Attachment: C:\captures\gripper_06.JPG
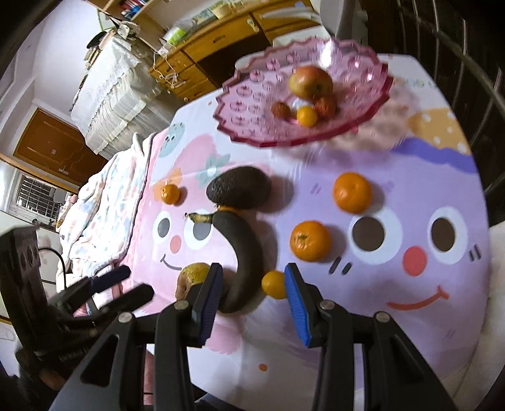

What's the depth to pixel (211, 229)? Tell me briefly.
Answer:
Roughly 0.295 meters from the viewpoint.
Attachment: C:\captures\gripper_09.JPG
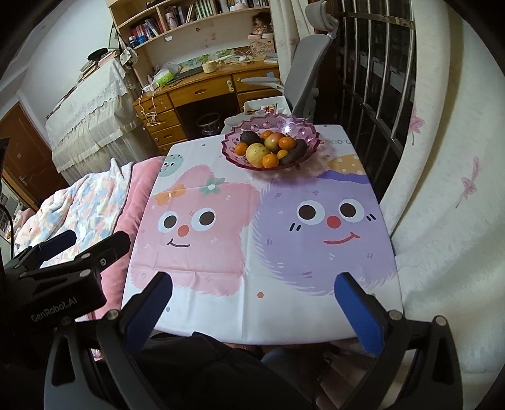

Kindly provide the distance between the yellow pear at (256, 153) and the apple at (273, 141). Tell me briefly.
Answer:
About 0.080 meters, straight-line.
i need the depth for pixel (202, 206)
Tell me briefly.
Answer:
Close to 0.499 meters.
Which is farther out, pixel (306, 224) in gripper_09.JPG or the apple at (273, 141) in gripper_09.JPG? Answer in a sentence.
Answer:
It's the apple at (273, 141) in gripper_09.JPG.
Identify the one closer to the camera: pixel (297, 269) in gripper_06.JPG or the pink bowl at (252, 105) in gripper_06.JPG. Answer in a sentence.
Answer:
Pixel (297, 269) in gripper_06.JPG is nearer the lens.
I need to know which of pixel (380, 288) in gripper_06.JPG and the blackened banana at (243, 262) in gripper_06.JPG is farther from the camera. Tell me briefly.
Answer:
the blackened banana at (243, 262) in gripper_06.JPG
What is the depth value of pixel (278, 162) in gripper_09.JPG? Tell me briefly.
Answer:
Depth: 0.450 meters.
